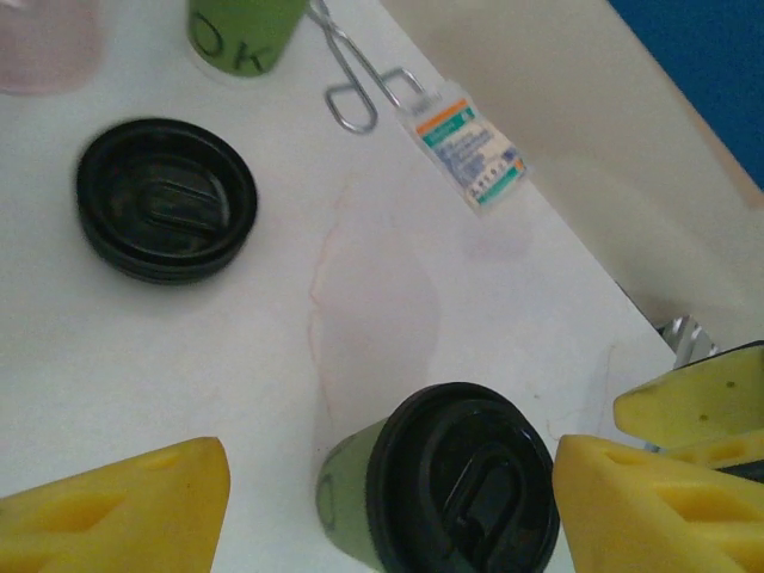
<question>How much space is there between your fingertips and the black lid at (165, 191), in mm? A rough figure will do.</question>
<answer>227 mm</answer>
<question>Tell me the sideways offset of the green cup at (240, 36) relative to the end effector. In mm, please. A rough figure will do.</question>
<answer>94 mm left</answer>
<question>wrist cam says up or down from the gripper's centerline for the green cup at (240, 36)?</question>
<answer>Up</answer>
